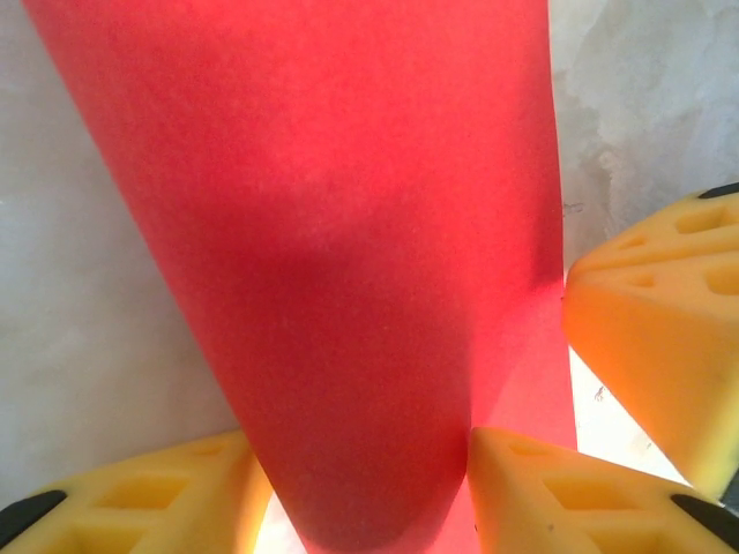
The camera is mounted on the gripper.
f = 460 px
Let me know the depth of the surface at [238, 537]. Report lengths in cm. 7.8 centimeters
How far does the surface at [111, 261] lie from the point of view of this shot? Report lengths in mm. 69 millimeters
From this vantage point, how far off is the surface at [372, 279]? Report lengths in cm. 8.1 centimeters
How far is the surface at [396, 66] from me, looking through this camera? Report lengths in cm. 7.3 centimeters
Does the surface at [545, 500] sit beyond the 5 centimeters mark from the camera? yep
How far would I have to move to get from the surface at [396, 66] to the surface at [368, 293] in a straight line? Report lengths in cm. 3.8 centimeters
